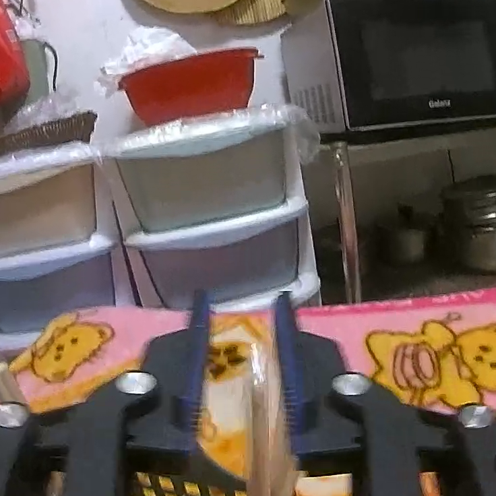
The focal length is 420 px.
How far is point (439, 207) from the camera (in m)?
1.132
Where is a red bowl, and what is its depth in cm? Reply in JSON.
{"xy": [205, 83], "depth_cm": 71.1}
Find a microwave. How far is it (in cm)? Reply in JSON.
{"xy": [366, 62], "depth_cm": 69.5}
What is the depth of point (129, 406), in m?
0.072
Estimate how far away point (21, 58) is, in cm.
82.0
